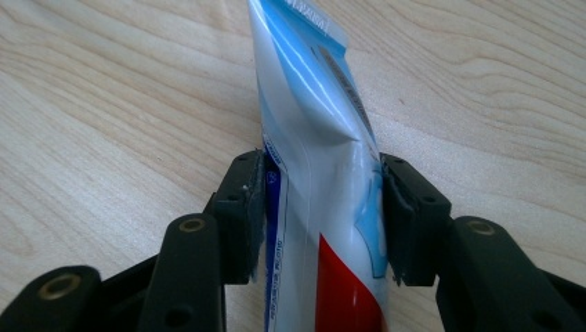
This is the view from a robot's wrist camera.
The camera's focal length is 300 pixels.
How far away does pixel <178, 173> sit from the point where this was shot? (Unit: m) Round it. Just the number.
0.11

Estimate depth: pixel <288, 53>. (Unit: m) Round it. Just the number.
0.06

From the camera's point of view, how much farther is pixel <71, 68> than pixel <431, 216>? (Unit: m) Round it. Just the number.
0.04

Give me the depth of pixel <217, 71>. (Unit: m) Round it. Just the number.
0.12

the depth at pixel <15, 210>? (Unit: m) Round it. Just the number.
0.11

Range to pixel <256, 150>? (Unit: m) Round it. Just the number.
0.11

